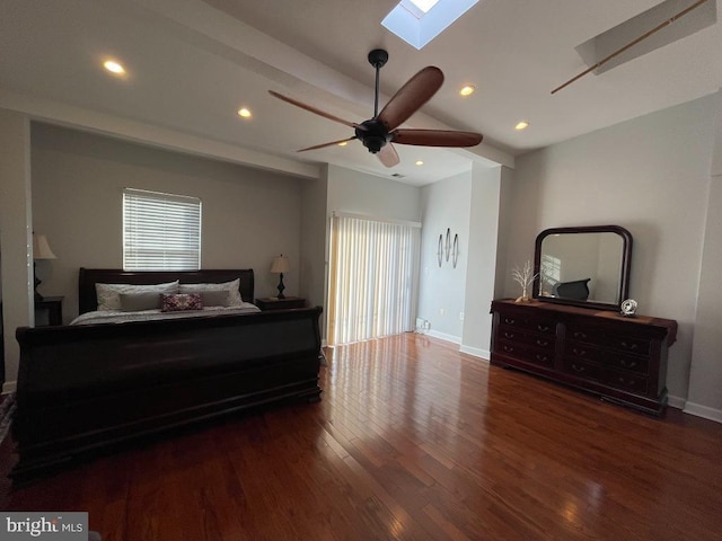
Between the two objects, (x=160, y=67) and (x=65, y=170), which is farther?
(x=65, y=170)

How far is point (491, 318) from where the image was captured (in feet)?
12.9

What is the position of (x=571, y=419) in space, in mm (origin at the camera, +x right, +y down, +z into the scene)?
(1855, 1318, 2492)

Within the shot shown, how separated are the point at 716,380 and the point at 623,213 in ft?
5.69

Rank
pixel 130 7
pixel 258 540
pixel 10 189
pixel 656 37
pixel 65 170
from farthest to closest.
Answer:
pixel 65 170 → pixel 10 189 → pixel 656 37 → pixel 130 7 → pixel 258 540

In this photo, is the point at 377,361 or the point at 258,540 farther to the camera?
the point at 377,361

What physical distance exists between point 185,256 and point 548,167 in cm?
508

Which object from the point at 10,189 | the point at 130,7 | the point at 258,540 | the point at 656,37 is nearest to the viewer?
the point at 258,540

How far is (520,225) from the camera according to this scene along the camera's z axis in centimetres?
395

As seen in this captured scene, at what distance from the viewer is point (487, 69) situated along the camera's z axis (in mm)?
2182

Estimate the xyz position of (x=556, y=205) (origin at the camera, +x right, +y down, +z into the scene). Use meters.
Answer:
(2.51, -0.83, 3.62)

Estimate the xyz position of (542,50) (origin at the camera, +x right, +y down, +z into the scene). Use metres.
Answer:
(1.26, -1.54, 1.97)

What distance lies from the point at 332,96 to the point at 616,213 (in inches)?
130

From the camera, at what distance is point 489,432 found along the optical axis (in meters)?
2.27

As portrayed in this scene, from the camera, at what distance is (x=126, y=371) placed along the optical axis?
1950 mm

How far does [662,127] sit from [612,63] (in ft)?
4.45

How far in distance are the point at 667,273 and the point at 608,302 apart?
1.82ft

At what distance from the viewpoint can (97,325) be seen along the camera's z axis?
6.23 ft

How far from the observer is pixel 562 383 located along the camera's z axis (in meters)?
3.17

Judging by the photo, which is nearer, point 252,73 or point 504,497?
point 504,497

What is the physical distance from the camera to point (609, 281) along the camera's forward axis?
3.16 metres

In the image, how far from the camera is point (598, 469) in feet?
6.19

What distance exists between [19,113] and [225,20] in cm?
247
